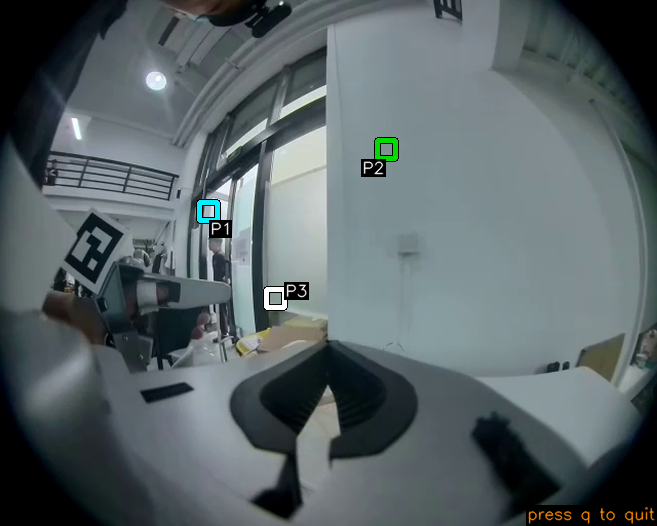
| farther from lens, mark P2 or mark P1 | Mark P1 |
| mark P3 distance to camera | 146 cm |
